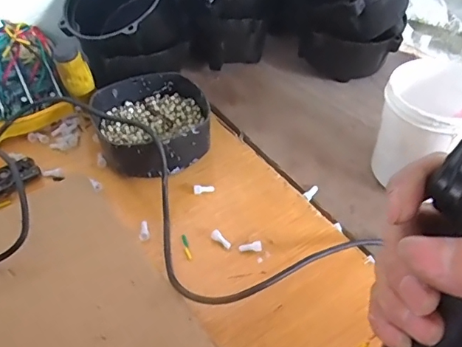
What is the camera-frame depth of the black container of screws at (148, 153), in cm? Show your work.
Edge pixels: (91, 120), (210, 120)
Actual span across the view ≈ 12.8 cm
Span in the image = 210 - 91 = 119 px
Focal length ≈ 460 px
Distance from the camera = focal length * actual span / span in the image = 460 * 12.8 / 119 = 49.5 cm
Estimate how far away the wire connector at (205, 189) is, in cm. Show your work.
Edge pixels: (193, 189), (215, 189)
Actual span across the view ≈ 2.2 cm
Span in the image = 215 - 193 = 22 px
Distance from the camera = focal length * actual span / span in the image = 460 * 2.2 / 22 = 46.0 cm
